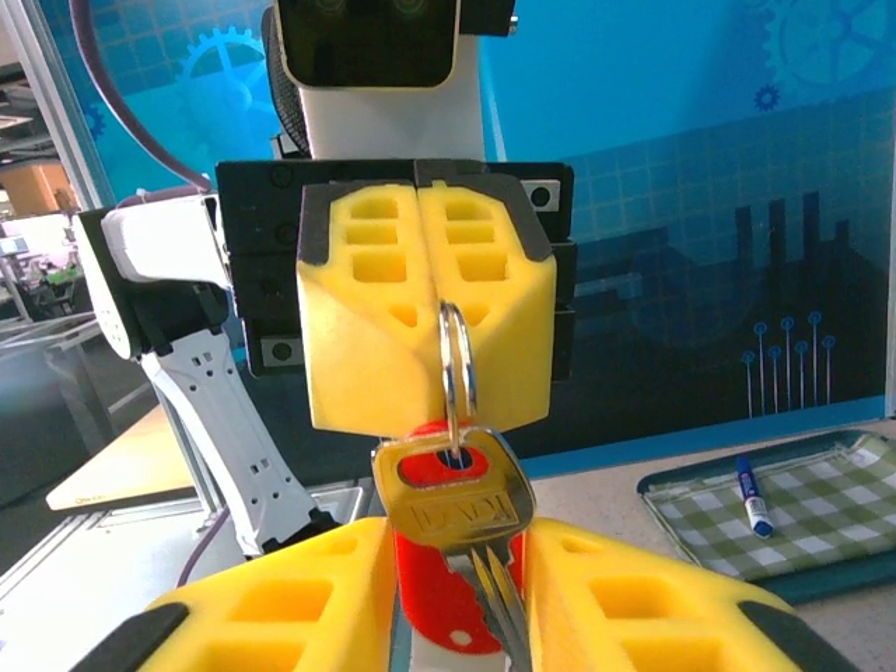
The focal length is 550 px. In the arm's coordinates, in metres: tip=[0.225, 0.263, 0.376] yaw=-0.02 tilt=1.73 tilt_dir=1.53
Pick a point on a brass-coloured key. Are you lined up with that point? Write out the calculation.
Brass-coloured key: pixel (451, 490)
Where the gripper would land if lowered vertically: (458, 545)
Gap right in the picture ≈ 0.001 m
Gap up in the picture ≈ -0.005 m, after correcting for the viewing angle (in raw pixels, the point is above the landing spot)
Picture right, in the arm's axes = (cos(yaw), sin(yaw)) = (cos(-0.02), sin(-0.02)) = (1.000, -0.020)
Picture up, in the arm's axes = (-sin(yaw), cos(yaw)) = (0.020, 1.000)
Move = gap right * picture right + gap up * picture up = 0.001 * (1.000, -0.020) + (-0.005) * (0.020, 1.000) = (0.001, -0.005) m
Target = tip + move = (0.225, 0.263) + (0.001, -0.005) = (0.226, 0.258) m
Distance to move = sqrt(0.001^2 + (-0.005)^2) = 0.005 m
Lined up (within 0.02 m)? 0.005 < 0.02, so yes
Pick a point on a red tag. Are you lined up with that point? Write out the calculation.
Red tag: pixel (445, 595)
Where the gripper would land if lowered vertically: (458, 545)
Gap right in the picture ≈ -0.004 m
Gap up in the picture ≈ -0.003 m
Picture right, in the arm's axes = (cos(yaw), sin(yaw)) = (cos(-0.02), sin(-0.02)) = (1.000, -0.020)
Picture up, in the arm's axes = (-sin(yaw), cos(yaw)) = (0.020, 1.000)
Move = gap right * picture right + gap up * picture up = -0.004 * (1.000, -0.020) + (-0.003) * (0.020, 1.000) = (-0.004, -0.003) m
Target = tip + move = (0.225, 0.263) + (-0.004, -0.003) = (0.221, 0.260) m
Distance to move = sqrt((-0.004)^2 + (-0.003)^2) = 0.005 m
Lined up (within 0.02 m)? 0.005 < 0.02, so yes
